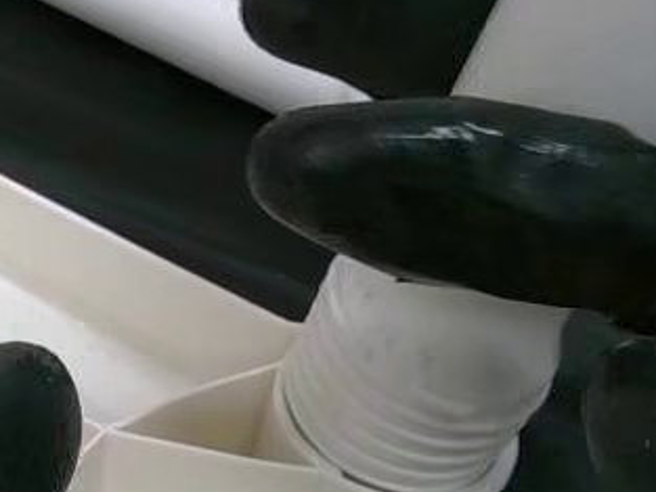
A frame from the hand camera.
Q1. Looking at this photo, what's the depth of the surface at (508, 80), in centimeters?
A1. 14.2cm.

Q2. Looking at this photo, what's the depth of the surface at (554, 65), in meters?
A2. 0.137m.

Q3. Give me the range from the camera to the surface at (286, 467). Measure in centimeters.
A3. 17.3cm.

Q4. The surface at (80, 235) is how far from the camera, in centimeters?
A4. 22.4cm.

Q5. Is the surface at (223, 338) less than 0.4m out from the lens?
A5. Yes.

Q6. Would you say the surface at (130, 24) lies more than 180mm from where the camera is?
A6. Yes.

